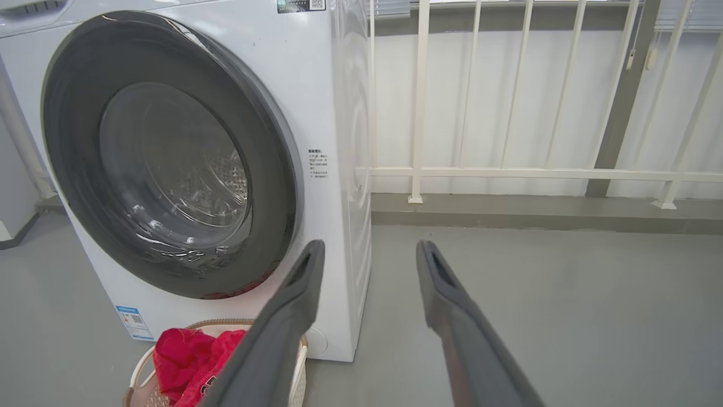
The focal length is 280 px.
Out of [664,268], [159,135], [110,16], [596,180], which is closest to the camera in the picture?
[110,16]

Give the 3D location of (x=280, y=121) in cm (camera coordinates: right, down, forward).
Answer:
(-11.6, -11.9, 40.8)

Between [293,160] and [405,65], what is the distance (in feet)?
3.08

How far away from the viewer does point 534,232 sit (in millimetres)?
1128

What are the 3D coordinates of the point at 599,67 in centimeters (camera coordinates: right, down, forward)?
(97.9, -54.9, 107.9)

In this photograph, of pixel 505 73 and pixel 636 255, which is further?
pixel 505 73

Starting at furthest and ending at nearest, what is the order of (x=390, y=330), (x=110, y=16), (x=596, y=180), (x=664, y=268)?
(x=596, y=180) → (x=664, y=268) → (x=390, y=330) → (x=110, y=16)

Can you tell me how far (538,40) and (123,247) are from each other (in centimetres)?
148.0

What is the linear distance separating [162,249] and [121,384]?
1.153 ft

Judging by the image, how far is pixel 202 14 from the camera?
0.38 metres

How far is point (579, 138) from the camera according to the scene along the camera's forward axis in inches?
46.59

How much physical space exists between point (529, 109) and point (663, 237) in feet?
2.35

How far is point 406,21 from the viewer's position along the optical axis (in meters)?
1.10

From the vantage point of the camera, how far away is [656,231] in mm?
1057

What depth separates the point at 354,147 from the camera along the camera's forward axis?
0.55m

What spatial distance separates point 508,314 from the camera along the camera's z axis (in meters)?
0.73

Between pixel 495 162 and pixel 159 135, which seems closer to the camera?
pixel 159 135

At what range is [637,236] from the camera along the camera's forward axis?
3.406 feet

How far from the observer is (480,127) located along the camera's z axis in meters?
1.21

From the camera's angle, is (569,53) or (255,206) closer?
(255,206)

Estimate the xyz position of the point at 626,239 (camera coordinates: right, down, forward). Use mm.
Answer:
(1032, 144, 1022)

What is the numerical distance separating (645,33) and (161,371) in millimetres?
1823

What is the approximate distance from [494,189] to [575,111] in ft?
1.51
